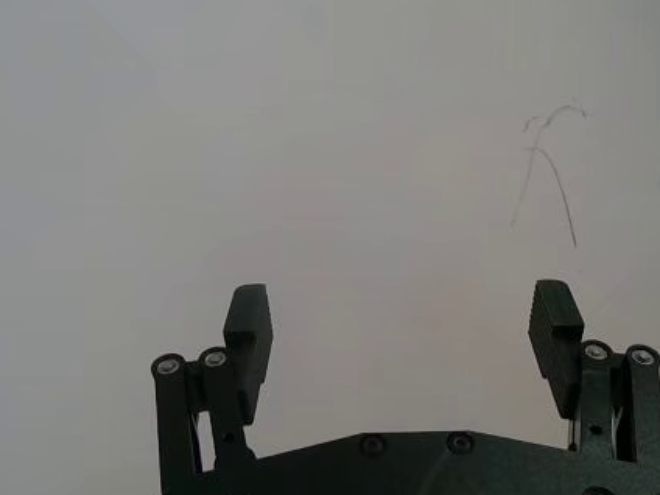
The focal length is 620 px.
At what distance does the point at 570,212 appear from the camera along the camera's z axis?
1.950 ft

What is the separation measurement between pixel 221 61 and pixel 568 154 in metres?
0.360

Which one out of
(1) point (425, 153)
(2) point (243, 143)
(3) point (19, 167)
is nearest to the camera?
(3) point (19, 167)

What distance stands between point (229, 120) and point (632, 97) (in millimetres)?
485

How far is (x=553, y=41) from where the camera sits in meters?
0.632

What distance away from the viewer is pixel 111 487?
1.306 ft

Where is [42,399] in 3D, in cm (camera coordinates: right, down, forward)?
(-17.3, 9.2, 38.9)

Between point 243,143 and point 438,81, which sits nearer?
point 243,143

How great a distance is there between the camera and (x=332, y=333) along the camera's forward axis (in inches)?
18.51

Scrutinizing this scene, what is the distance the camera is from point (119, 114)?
1.364 ft

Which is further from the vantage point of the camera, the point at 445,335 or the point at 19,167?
the point at 445,335

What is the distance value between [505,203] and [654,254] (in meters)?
0.216

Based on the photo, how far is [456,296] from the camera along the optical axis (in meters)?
0.519

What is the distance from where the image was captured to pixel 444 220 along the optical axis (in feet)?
1.717

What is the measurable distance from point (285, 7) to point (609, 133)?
1.248ft

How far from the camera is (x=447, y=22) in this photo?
0.567 meters

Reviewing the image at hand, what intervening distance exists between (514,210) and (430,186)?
96 millimetres

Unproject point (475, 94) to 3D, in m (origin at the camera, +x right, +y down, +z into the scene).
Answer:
(0.137, -0.144, 0.565)

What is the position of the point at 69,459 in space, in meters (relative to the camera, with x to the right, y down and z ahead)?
(-0.158, 0.130, 0.391)

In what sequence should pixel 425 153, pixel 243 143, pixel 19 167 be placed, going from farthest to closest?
1. pixel 425 153
2. pixel 243 143
3. pixel 19 167

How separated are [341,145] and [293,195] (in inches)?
2.41

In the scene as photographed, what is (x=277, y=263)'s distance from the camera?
0.452 metres

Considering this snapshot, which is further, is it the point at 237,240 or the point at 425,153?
the point at 425,153
